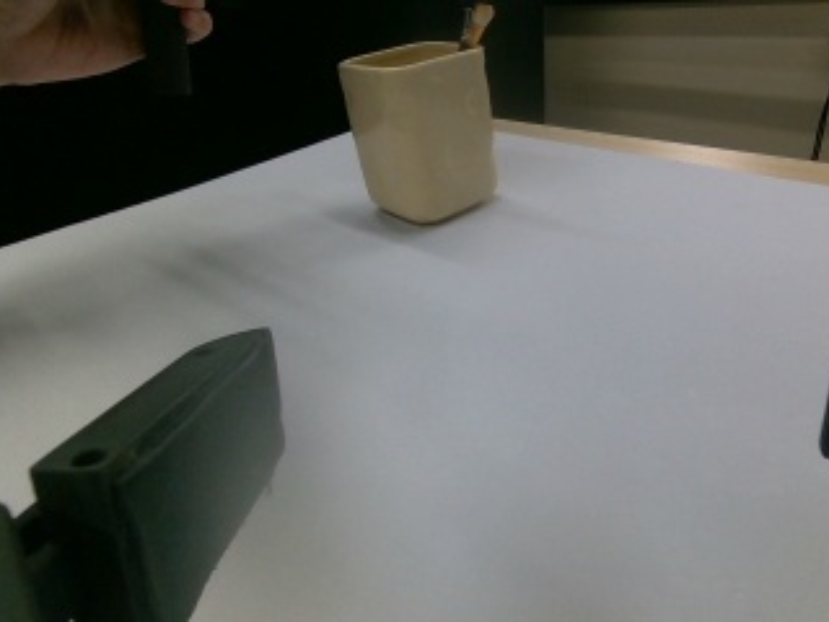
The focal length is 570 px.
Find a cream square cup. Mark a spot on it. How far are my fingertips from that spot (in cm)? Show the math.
Where the fingertips would meet: pixel (543, 342), depth ≈ 11.2 cm
Cream square cup: pixel (413, 84), depth ≈ 35.5 cm
Forward = object depth - fingertip depth = 35.5 - 11.2 = 24.3 cm
Right of the fingertips ≈ -6.3 cm
Down from the fingertips ≈ -14.9 cm
Total distance = sqrt(forward^2 + right^2 + down^2) = sqrt(24.3^2 + (-6.3)^2 + (-14.9)^2) = 29.2 cm
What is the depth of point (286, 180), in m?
0.545
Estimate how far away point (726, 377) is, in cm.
24.3
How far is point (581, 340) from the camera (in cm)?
27.7
